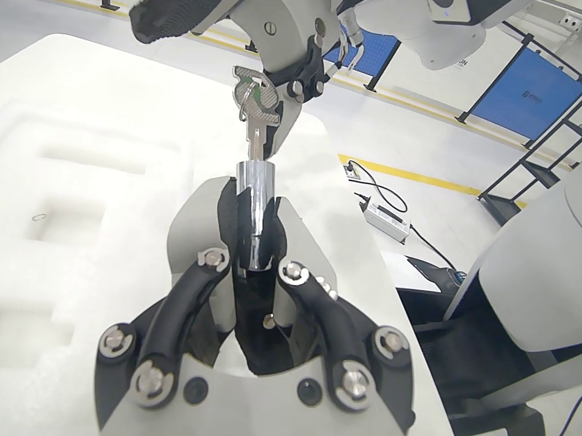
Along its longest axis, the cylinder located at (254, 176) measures 0.05 m.
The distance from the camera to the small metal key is 0.13 m.
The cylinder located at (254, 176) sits 0.12 m from the camera.
